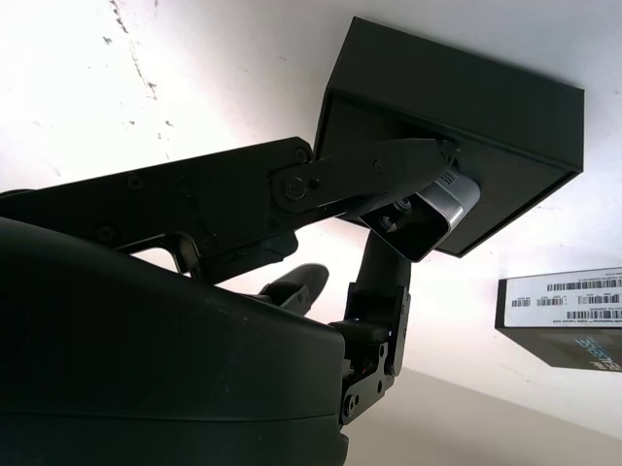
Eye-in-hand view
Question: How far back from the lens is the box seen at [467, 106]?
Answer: Roughly 12.4 centimeters

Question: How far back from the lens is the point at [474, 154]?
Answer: Roughly 13.0 centimeters

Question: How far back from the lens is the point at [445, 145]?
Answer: Roughly 12.5 centimeters

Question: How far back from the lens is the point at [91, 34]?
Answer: Roughly 19.0 centimeters

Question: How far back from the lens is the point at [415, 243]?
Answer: Roughly 14.1 centimeters

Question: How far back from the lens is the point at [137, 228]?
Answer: Roughly 7.3 centimeters

